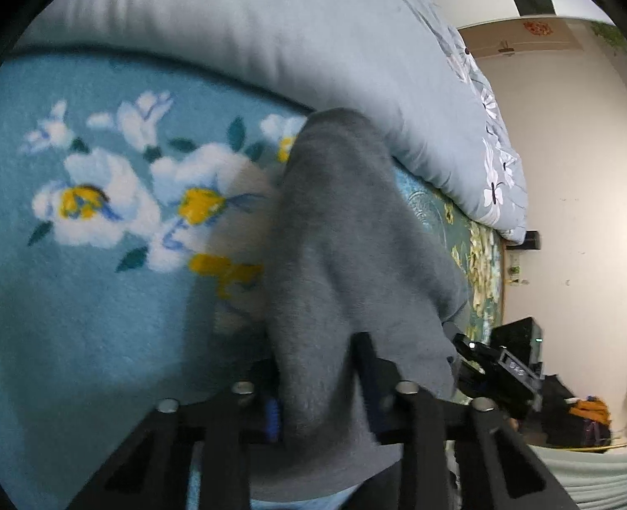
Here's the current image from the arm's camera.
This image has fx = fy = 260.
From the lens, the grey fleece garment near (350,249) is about 5 in away.
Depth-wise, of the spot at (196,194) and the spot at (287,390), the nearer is the spot at (287,390).
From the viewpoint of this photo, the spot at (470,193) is 12 in away.
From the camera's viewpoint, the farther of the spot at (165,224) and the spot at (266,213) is the spot at (266,213).
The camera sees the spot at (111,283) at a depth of 4 in.
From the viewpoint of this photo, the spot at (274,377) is 4 in away.
